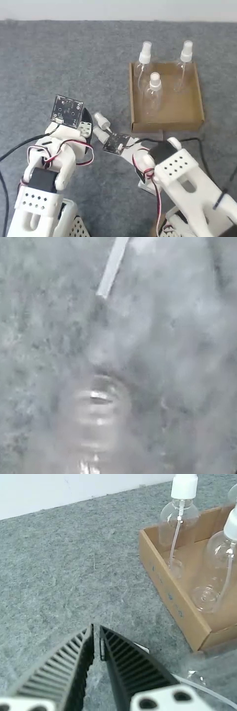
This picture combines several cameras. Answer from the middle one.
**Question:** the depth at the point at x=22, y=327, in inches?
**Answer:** 6.0 inches.

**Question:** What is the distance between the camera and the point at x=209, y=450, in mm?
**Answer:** 178 millimeters.

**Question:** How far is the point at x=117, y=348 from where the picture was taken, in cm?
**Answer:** 15.7 centimeters.

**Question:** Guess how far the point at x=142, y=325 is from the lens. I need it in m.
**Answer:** 0.156 meters.

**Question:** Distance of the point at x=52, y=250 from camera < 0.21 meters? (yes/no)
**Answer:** Yes.

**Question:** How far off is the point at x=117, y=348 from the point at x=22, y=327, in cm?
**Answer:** 3.0 centimeters.

